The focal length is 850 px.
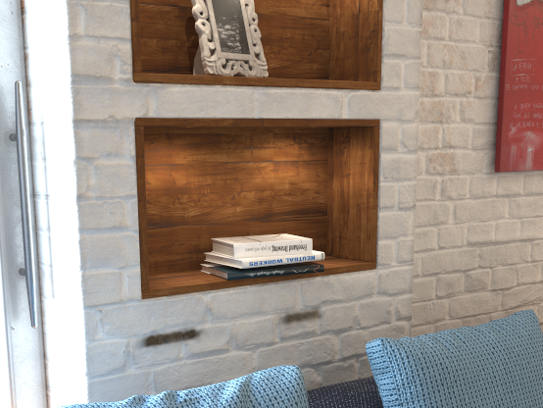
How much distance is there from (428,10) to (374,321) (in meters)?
0.89

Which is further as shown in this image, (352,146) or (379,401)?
(352,146)

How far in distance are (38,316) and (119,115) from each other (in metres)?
0.49

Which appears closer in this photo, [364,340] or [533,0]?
[364,340]

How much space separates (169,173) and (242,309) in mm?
361

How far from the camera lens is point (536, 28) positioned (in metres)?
2.74

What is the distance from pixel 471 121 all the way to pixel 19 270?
1.45 metres

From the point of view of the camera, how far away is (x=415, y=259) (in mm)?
2540

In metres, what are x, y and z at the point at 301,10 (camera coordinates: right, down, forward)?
(0.07, -0.47, 2.23)

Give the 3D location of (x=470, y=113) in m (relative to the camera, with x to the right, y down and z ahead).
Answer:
(0.59, -0.26, 2.64)

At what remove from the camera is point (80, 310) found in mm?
1711

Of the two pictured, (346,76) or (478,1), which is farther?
(478,1)

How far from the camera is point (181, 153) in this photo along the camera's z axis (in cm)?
203

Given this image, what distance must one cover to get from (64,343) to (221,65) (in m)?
0.70

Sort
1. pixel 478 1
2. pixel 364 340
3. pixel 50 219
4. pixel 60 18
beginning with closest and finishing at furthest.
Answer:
pixel 60 18, pixel 50 219, pixel 364 340, pixel 478 1

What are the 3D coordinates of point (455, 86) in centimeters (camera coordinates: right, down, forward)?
(53, -33, 259)

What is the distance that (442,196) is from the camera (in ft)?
8.50

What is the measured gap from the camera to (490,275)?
9.05ft

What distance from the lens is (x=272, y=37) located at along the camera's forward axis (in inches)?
85.8

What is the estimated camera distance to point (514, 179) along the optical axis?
279 cm

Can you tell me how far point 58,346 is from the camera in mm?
1816

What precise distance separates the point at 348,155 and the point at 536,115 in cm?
84

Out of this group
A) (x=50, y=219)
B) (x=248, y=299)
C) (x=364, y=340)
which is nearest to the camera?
(x=50, y=219)
